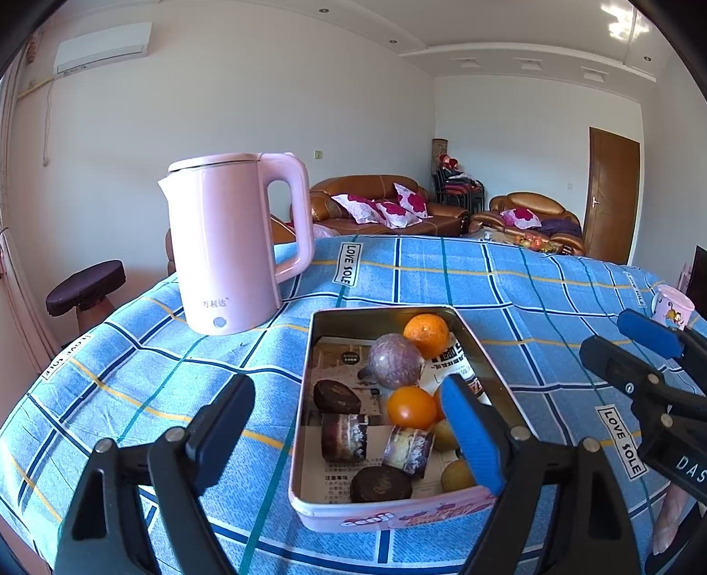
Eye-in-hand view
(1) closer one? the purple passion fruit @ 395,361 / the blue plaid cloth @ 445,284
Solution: purple passion fruit
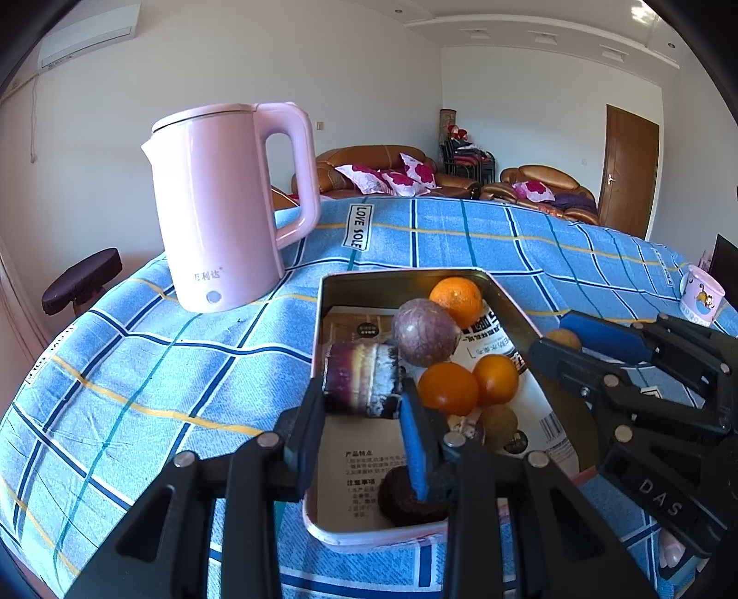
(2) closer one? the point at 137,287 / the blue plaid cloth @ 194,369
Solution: blue plaid cloth @ 194,369
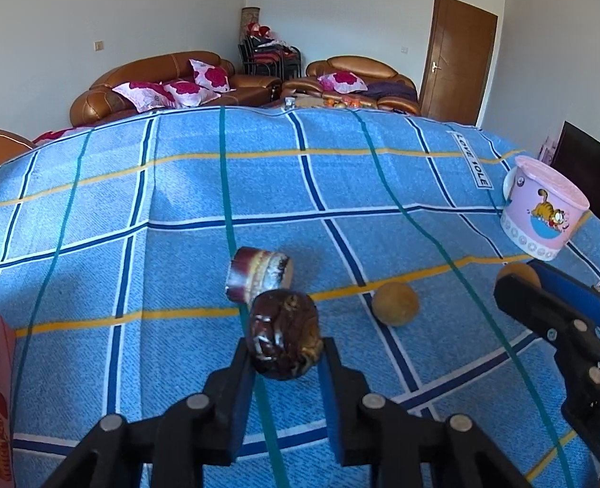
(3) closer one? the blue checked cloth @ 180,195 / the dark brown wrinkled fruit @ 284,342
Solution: dark brown wrinkled fruit
